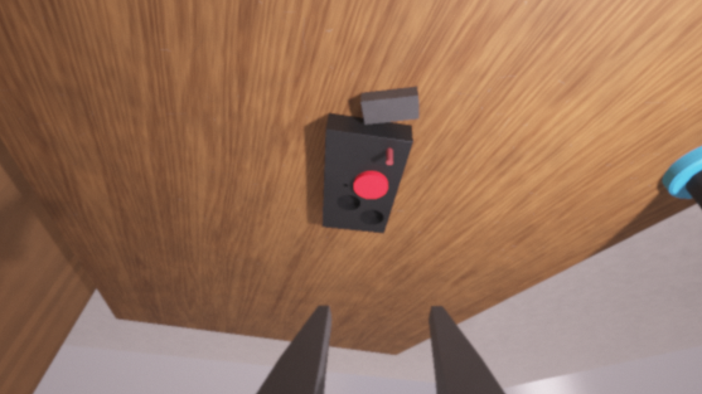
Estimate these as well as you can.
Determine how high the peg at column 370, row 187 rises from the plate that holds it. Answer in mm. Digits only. 7
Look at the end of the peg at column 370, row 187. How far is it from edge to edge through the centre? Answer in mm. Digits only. 42
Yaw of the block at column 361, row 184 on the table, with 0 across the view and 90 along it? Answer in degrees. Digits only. 84
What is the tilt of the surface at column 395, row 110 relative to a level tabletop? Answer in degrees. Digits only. 0
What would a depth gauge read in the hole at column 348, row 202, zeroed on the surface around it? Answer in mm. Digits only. 13
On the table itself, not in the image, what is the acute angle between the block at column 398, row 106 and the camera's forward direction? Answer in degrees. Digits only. 75
